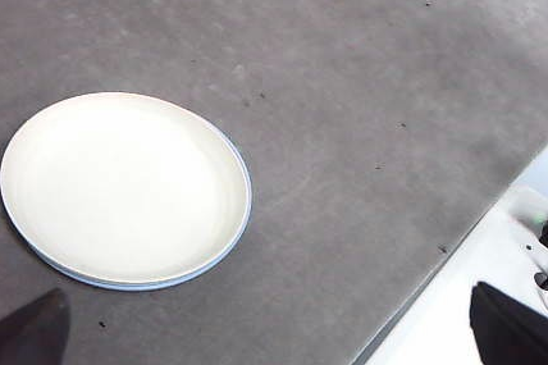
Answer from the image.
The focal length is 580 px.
What's the lateral misalignment of the white plate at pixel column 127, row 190 relative to the jaws? I need it in centimetres. Roughly is fine. 13 cm left
What distance along the pointing axis separates the jaws from the white plate? I need it in centimetres. Roughly is fine. Roughly 37 cm
